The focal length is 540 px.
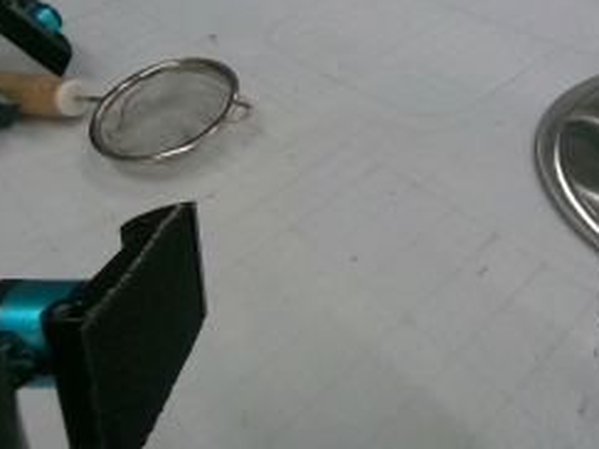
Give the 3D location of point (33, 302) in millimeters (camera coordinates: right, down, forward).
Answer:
(-37, 11, 77)

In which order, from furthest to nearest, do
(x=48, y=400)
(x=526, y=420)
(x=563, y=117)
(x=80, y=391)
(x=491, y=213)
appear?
(x=563, y=117), (x=491, y=213), (x=48, y=400), (x=526, y=420), (x=80, y=391)

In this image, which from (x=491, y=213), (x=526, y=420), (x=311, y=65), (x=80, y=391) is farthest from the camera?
(x=311, y=65)

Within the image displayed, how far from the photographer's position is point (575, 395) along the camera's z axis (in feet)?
0.47

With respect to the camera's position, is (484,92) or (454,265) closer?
(454,265)

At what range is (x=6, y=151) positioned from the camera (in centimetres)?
26.5

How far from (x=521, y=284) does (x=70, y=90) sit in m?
0.22

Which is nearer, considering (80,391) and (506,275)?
(80,391)

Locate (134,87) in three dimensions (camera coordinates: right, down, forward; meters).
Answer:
(-0.084, -0.070, 0.280)

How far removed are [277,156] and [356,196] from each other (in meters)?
0.04

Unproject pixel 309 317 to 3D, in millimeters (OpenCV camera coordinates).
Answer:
(4, 30, 173)

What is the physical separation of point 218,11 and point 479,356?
279 millimetres

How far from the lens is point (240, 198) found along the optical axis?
0.22m

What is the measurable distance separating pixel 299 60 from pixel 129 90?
0.292ft

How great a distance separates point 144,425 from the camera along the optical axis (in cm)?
7.8

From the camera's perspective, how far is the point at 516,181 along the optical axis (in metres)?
0.20

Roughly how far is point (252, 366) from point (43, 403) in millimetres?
63

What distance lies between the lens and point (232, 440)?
14.9 cm

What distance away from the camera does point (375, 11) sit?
0.32 meters

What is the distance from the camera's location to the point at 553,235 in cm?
18.2

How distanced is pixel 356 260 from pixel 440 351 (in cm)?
4.5

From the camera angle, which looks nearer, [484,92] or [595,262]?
[595,262]

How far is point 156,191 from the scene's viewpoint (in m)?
0.23
